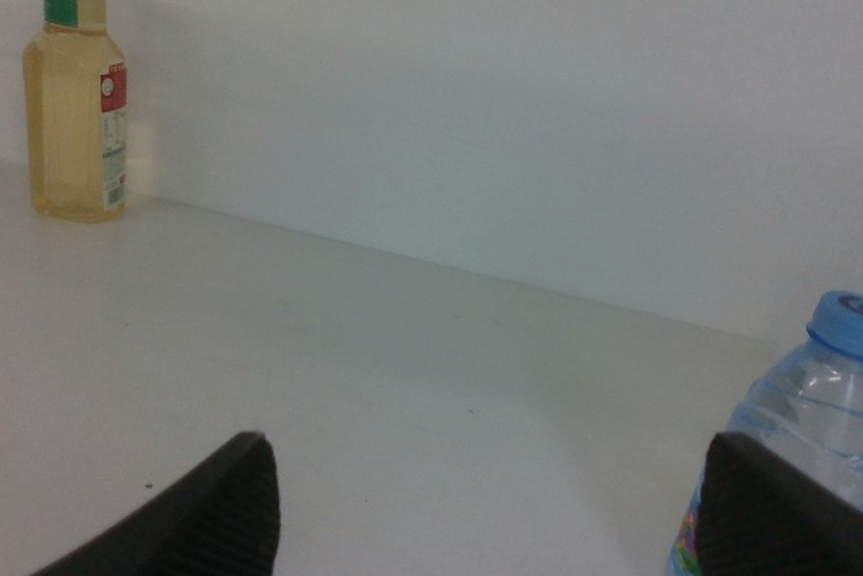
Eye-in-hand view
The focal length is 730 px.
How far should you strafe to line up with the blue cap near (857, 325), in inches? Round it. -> 5 in to the right, roughly.
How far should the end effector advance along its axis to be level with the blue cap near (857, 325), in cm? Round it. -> Around 13 cm to go.
